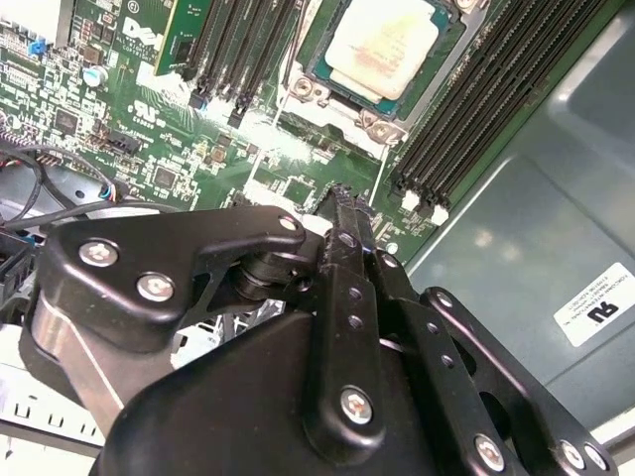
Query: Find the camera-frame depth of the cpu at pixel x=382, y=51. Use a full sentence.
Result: Relative to the camera, the cpu at pixel x=382, y=51 sits at a depth of 18.5 cm.
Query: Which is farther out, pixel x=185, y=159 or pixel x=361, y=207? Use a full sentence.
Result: Checking pixel x=185, y=159 against pixel x=361, y=207, the farther from the camera turns out to be pixel x=185, y=159.
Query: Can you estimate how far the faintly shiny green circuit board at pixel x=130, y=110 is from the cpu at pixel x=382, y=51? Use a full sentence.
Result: The estimated distance from the faintly shiny green circuit board at pixel x=130, y=110 to the cpu at pixel x=382, y=51 is 13.5 cm.
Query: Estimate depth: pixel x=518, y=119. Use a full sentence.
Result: By my estimate, pixel x=518, y=119 is 20.9 cm from the camera.
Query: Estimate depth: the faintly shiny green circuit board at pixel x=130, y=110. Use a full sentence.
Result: The photo places the faintly shiny green circuit board at pixel x=130, y=110 at a depth of 21.1 cm.
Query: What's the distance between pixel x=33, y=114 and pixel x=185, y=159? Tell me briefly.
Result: From pixel x=33, y=114 to pixel x=185, y=159 it is 8.4 cm.
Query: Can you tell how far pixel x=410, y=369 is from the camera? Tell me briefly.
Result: Measured from the camera, pixel x=410, y=369 is 8.5 cm away.
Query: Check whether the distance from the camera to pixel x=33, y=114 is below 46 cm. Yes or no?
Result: Yes.
